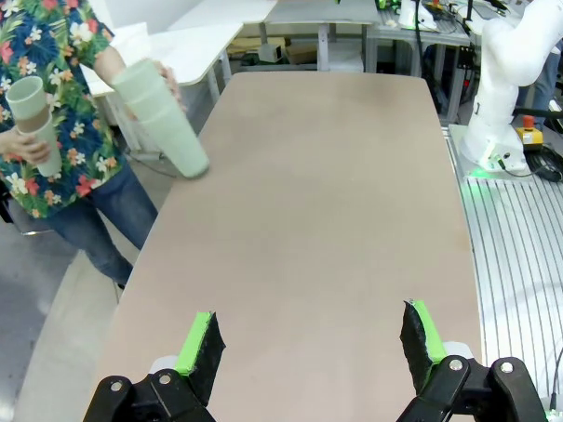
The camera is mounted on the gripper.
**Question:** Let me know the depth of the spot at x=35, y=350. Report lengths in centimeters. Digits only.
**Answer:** 138.0

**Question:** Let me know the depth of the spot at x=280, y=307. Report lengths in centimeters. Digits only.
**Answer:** 51.0

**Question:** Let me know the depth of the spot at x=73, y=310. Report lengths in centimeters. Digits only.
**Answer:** 154.5

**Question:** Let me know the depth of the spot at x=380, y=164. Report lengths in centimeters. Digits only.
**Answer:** 69.7

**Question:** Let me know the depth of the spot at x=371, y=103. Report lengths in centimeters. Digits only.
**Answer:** 85.3

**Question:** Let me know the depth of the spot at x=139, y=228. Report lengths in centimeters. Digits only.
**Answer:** 98.4

